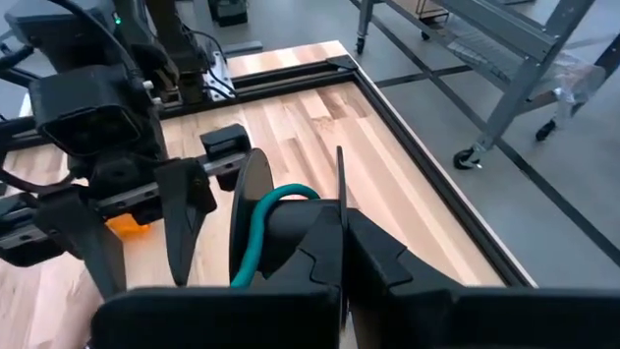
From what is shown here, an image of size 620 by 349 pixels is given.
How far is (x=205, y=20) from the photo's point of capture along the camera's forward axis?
2332mm

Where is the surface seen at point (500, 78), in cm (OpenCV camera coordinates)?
(82.2, -41.5, 135.9)

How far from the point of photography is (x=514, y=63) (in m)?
1.37

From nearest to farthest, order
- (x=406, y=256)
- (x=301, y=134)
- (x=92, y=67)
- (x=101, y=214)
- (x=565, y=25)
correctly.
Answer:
1. (x=406, y=256)
2. (x=92, y=67)
3. (x=101, y=214)
4. (x=301, y=134)
5. (x=565, y=25)

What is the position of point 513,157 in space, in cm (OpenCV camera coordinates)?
(109.5, -9.0, 170.2)

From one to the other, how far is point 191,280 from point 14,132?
48.6 cm

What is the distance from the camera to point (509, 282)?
45.2cm

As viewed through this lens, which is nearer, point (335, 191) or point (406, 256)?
point (406, 256)

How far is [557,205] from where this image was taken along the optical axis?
4.953 feet

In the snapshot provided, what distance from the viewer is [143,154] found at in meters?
0.23

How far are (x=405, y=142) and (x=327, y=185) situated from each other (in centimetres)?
18.7

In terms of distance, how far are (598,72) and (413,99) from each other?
87.2 cm

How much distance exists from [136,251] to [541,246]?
1565mm

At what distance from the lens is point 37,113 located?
17.9 cm

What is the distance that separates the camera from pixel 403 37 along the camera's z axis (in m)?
2.50

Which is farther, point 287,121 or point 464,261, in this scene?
point 287,121

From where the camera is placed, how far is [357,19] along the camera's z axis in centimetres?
267.2

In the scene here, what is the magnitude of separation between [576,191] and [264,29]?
2296 mm

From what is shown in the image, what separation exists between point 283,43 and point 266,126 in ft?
6.37

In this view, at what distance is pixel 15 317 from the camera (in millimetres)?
414

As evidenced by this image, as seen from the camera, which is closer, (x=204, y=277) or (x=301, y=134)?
(x=204, y=277)

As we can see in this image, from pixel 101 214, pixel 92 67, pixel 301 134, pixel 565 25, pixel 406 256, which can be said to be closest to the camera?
pixel 406 256

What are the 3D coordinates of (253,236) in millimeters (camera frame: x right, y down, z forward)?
(-21, 23, 119)
